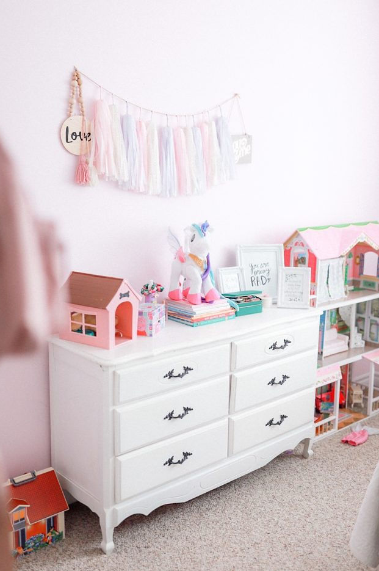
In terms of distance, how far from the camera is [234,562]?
2069mm

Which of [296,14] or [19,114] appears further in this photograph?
[296,14]

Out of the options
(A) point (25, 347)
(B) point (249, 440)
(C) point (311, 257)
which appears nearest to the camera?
(A) point (25, 347)

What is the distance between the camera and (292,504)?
8.04 feet

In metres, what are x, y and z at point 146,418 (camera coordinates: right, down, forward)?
(-0.16, 0.49, 2.13)

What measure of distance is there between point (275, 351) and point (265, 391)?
0.60 feet

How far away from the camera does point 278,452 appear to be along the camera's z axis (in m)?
2.69

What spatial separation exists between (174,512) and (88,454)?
496 mm

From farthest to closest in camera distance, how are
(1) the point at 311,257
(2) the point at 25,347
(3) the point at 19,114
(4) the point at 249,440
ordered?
(1) the point at 311,257 → (4) the point at 249,440 → (3) the point at 19,114 → (2) the point at 25,347

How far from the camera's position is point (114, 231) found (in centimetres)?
245

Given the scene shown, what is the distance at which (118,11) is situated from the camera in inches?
91.4

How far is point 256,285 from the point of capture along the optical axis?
2949mm

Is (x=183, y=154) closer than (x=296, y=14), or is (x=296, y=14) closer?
(x=183, y=154)

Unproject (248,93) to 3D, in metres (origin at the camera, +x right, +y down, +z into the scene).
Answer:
(0.30, -0.96, 2.89)

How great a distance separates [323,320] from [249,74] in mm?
1373

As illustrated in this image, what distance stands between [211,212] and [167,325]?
0.66m

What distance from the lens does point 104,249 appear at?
2434mm

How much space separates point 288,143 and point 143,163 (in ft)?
3.40

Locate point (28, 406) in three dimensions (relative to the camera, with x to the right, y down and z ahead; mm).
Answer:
(-640, 480, 2295)

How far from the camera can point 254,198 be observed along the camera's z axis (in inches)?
119

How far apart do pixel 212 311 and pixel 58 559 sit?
1.13 metres

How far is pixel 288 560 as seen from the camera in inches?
82.3
